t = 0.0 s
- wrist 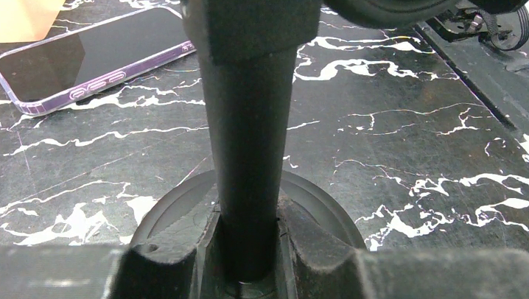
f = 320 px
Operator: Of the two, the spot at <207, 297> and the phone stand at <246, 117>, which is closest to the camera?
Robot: the phone stand at <246, 117>
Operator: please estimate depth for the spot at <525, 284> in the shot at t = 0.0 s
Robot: 32 millimetres
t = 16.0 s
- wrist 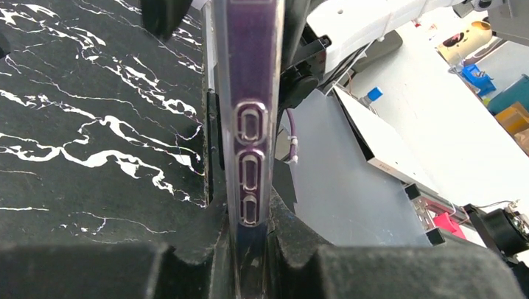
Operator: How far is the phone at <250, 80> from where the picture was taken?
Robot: 56 millimetres
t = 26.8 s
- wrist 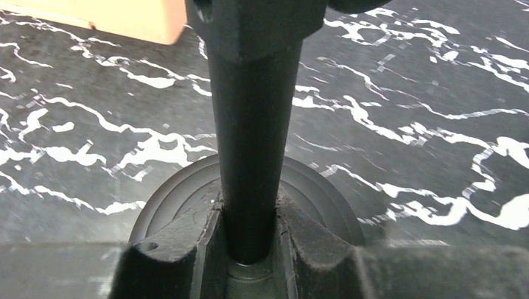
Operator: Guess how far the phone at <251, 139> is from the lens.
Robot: 76 millimetres
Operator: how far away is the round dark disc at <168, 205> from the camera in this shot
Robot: 154 millimetres
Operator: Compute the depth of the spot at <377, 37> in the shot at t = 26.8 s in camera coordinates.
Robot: 257 millimetres
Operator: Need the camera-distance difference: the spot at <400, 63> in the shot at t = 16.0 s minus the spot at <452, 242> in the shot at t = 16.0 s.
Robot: 2083 millimetres
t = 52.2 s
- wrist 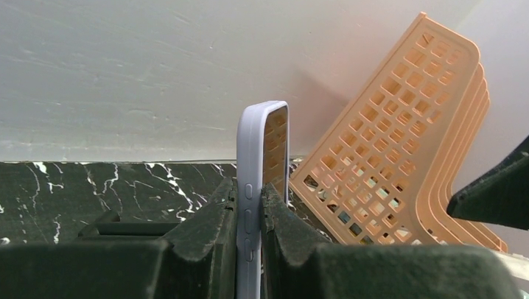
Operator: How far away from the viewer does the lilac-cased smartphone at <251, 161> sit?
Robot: 135 millimetres
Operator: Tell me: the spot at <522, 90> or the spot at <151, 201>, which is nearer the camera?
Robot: the spot at <151, 201>
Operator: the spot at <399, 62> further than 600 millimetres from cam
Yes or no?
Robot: no
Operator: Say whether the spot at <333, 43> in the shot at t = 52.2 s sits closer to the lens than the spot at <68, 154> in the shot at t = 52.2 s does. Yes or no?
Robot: no
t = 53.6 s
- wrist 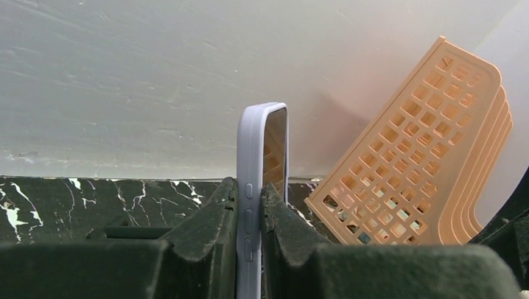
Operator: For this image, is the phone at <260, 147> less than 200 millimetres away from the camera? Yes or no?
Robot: yes
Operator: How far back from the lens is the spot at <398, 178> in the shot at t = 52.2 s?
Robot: 385 millimetres
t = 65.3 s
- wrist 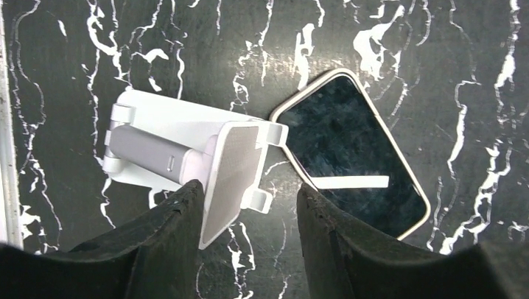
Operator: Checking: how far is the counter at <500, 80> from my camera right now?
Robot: 274 millimetres
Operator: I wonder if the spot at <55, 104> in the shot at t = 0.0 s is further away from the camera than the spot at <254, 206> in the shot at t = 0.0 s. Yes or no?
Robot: yes
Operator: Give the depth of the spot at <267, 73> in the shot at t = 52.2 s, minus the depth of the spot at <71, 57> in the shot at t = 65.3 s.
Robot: 180 millimetres
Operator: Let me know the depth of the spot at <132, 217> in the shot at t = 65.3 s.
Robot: 239 millimetres
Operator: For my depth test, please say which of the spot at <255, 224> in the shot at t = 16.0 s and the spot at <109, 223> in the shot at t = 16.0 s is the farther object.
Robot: the spot at <109, 223> in the shot at t = 16.0 s
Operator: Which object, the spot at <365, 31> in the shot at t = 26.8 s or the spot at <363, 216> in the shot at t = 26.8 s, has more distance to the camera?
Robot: the spot at <365, 31> in the shot at t = 26.8 s
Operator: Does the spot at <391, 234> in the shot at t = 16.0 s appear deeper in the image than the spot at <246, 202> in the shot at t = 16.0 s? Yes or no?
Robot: yes
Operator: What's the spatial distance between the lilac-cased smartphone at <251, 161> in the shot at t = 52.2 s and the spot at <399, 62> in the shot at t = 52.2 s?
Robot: 321 millimetres
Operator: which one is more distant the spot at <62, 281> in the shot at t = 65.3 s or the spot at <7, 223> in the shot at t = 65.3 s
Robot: the spot at <7, 223> in the shot at t = 65.3 s
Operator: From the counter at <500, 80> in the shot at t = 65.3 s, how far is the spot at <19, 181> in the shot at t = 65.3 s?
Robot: 389 millimetres
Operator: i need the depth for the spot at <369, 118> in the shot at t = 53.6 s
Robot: 588 millimetres
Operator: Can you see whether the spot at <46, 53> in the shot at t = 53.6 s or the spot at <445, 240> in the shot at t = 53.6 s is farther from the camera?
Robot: the spot at <445, 240> in the shot at t = 53.6 s
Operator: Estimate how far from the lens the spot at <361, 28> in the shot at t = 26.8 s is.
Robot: 263 millimetres
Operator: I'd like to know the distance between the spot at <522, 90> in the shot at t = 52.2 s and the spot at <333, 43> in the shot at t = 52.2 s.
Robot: 403 millimetres
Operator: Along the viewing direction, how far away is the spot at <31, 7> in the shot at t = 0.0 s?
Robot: 256 millimetres
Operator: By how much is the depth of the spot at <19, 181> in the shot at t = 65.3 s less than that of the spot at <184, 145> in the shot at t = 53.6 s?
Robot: 120 millimetres
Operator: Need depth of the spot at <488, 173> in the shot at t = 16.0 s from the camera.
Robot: 1913 millimetres
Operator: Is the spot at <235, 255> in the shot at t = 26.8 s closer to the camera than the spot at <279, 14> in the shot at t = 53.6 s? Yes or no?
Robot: yes
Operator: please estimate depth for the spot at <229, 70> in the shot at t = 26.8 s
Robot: 62 millimetres
